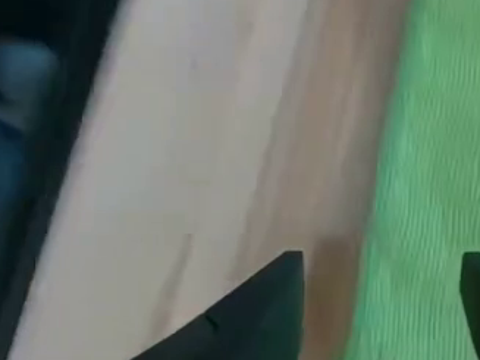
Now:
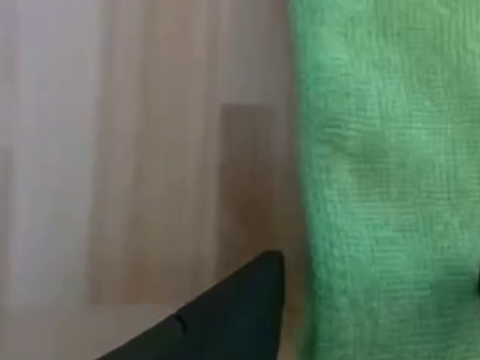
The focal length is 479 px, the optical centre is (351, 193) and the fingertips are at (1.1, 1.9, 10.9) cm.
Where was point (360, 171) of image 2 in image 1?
[397, 273]
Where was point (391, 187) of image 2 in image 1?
[416, 293]
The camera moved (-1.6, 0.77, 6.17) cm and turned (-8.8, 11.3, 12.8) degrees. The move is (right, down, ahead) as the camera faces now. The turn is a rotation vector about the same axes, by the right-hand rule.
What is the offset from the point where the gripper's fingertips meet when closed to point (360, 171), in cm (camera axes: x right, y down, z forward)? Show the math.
Same point in image 1: (397, 273)
Lens distortion: small
Without the rotation = (397, 273) rotated by (8.8, -11.3, -12.8) degrees = (311, 198)
Disparity in x = 311 − 360 = -49 px
Pixels from centre = 311 − 351 = -40 px
Depth = (focal length × move right − pixels from centre × move ahead) / disparity = (479 × (-1.6) − (-40) × 6.17) / (-49) = (-766.4 − (-246.8)) / (-49) = -519.6 / (-49) = 10.6 cm
Right of the camera = (x − centre x) × depth / focal length = (360 − 351) × 10.6 / 479 = 0.2 cm
Down from the camera = (y − centre y) × depth / focal length = (171 − 193) × 10.6 / 479 = -0.5 cm
Offset = (right, down, depth) − fingertips = (0.2, -0.5, 10.6) − (1.1, 1.9, 10.9) = (-0.9, -2.4, -0.3) cm
If I closed now, would that point be between the fingertips? no
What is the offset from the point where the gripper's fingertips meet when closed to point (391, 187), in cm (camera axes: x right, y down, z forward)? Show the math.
Same point in image 1: (416, 293)
Lens distortion: small
Without the rotation = (416, 293) rotated by (8.8, -11.3, -12.8) degrees = (333, 212)
Disparity in x = 333 − 391 = -58 px
Pixels from centre = 333 − 351 = -18 px
Depth = (focal length × move right − pixels from centre × move ahead) / disparity = (479 × (-1.6) − (-18) × 6.17) / (-58) = (-766.4 − (-111.06)) / (-58) = -655.34 / (-58) = 11.3 cm
Right of the camera = (x − centre x) × depth / focal length = (391 − 351) × 11.3 / 479 = 0.9 cm
Down from the camera = (y − centre y) × depth / focal length = (187 − 193) × 11.3 / 479 = -0.1 cm
Offset = (right, down, depth) − fingertips = (0.9, -0.1, 11.3) − (1.1, 1.9, 10.9) = (-0.2, -2.0, 0.4) cm
If I closed now, would that point be between the fingertips? maybe
